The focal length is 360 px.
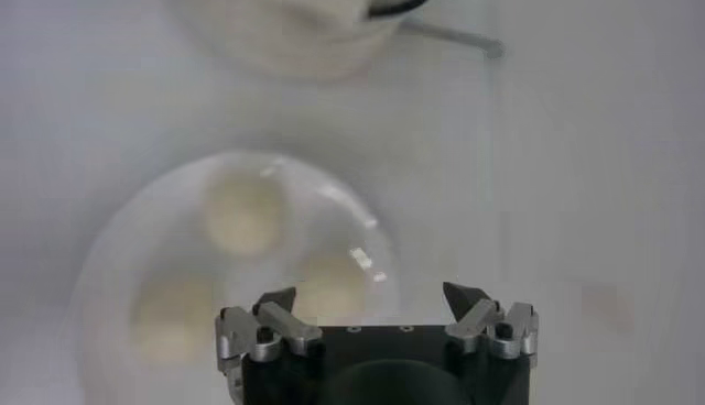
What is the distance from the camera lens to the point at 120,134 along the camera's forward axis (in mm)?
360

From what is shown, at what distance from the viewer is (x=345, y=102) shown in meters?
0.47

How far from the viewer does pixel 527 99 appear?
49.8cm

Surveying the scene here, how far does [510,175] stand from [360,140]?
8.76 inches

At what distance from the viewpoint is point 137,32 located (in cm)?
38.2

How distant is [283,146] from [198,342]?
229 mm

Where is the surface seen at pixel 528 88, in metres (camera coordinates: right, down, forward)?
(0.239, -0.167, 0.498)

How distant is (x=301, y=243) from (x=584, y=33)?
17.61 inches

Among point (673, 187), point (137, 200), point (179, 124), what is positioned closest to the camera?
point (137, 200)

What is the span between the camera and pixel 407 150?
1.648 ft

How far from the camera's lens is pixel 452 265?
0.50 metres

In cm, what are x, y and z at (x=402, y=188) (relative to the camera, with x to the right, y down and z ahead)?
(6.4, -2.8, 48.9)

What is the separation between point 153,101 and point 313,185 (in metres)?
0.19

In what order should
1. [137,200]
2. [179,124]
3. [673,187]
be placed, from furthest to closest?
1. [673,187]
2. [179,124]
3. [137,200]

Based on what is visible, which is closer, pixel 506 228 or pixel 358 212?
pixel 358 212

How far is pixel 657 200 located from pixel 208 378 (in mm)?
533

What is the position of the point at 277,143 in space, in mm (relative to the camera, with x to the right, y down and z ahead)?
(-92, -77, 427)

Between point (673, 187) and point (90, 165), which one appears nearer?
point (90, 165)

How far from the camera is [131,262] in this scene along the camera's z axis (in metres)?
0.34

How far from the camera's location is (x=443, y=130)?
1.749 ft

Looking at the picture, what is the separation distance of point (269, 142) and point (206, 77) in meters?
0.10

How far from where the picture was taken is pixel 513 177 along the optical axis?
1.673ft

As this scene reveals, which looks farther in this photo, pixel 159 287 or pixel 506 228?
pixel 506 228
